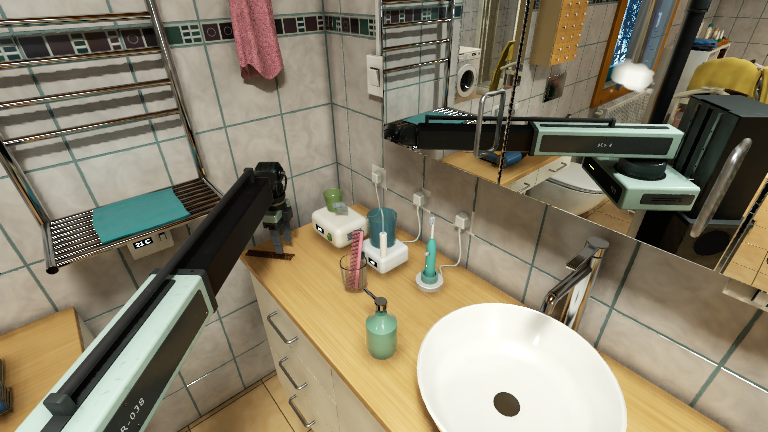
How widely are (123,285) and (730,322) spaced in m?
1.58

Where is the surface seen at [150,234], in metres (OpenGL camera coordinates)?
(-0.578, -0.046, -0.922)

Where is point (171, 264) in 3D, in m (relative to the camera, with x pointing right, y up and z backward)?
(-0.357, -0.082, -0.626)

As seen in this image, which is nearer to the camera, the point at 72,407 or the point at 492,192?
the point at 72,407

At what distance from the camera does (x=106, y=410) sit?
442 millimetres

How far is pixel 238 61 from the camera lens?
1170mm

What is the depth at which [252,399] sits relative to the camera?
67.63 inches

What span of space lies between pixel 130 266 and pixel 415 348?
952 mm

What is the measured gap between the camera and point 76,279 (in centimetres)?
111.6

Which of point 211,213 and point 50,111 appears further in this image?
point 50,111

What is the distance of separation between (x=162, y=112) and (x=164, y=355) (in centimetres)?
75.0

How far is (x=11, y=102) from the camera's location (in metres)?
0.83

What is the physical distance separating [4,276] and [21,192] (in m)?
0.28

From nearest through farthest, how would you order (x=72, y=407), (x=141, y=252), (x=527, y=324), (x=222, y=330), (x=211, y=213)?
(x=72, y=407) < (x=211, y=213) < (x=527, y=324) < (x=141, y=252) < (x=222, y=330)

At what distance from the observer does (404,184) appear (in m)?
1.28

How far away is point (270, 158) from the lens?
1374 millimetres

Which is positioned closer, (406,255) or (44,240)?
(44,240)

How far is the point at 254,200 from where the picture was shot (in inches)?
35.11

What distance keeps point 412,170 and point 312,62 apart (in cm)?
54.2

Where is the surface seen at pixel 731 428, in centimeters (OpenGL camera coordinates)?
(70.2, -42.9, -75.2)

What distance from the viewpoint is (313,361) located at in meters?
1.11

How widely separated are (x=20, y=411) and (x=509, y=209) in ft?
4.13

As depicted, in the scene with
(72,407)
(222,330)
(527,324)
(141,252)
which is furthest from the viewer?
(222,330)
